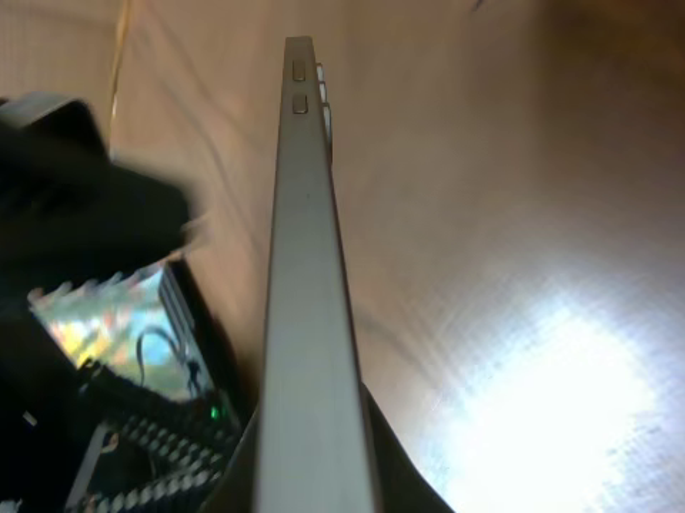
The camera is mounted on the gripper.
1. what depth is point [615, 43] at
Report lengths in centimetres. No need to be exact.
~19 cm
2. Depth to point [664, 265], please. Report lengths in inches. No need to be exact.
~7 in
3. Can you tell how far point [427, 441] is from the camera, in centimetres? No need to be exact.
~28 cm
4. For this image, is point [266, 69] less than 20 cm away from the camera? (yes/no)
No
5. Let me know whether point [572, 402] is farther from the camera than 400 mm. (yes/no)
No
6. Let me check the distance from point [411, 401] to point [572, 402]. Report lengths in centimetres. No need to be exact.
~10 cm
